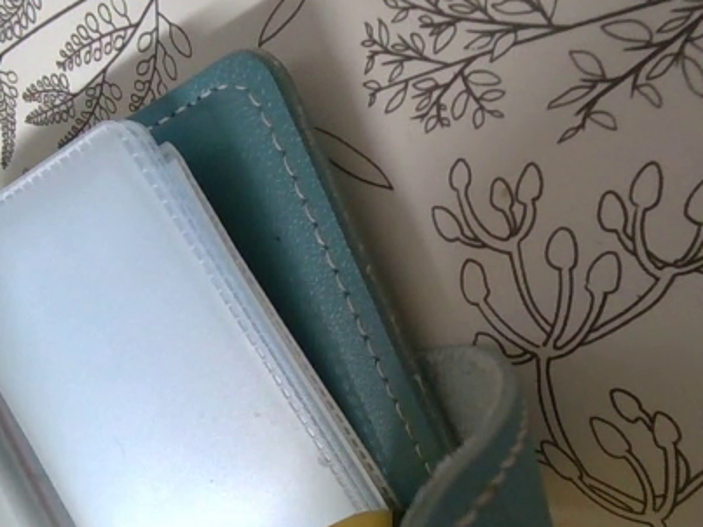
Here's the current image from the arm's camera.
What is the distance between the camera and the point at x=311, y=84? [m] Number only.
Answer:
0.084
What distance separates the point at x=361, y=452 from the camera? [m] Number only.
Answer:
0.083
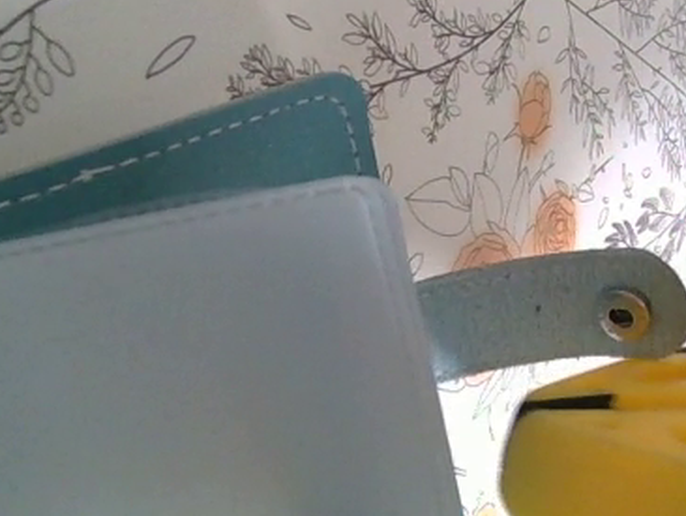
What is the distance between the camera and the point at x=325, y=291? [m] Number only.
Answer:
0.078
What distance separates the point at x=390, y=421 from the camera? [m] Number only.
Answer:
0.083
